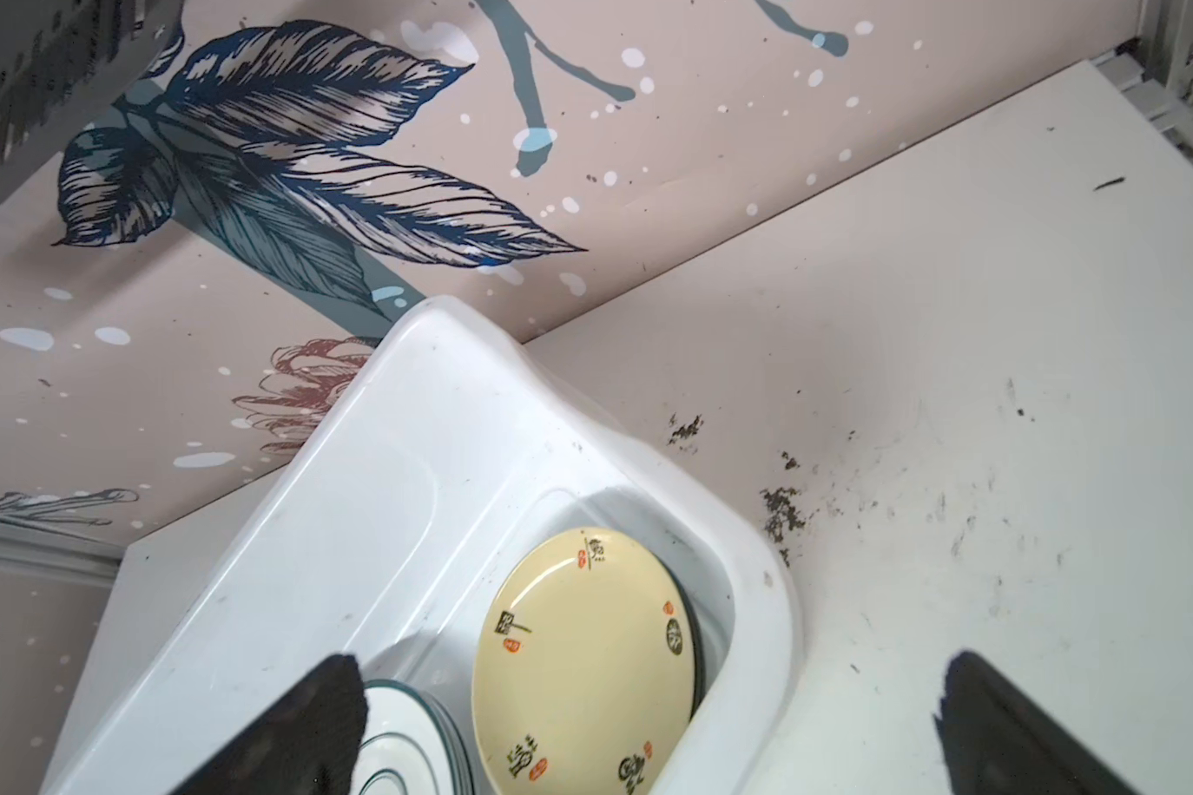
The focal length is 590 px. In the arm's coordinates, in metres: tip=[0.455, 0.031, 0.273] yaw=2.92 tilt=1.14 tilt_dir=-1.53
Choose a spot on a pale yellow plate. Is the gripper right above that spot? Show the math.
Pale yellow plate: at (583, 682)
Where the gripper would land: (907, 740)
Gap right in the image ≈ -0.180 m
Gap up in the image ≈ 0.033 m
Image right, in the arm's axes = (cos(yaw), sin(yaw)) = (cos(2.92), sin(2.92)) = (-0.976, 0.220)
Image up, in the arm's axes = (-sin(yaw), cos(yaw)) = (-0.220, -0.976)
Move = gap right × image right + gap up × image up = -0.180 × (-0.976, 0.220) + 0.033 × (-0.220, -0.976) = (0.168, -0.072) m
Target = tip + move = (0.455, 0.031) + (0.168, -0.072) = (0.623, -0.041) m
Length of the move = √(0.168² + (-0.072)²) = 0.183 m
Lined up (within 0.02 m)? 0.183 ≥ 0.02, so no
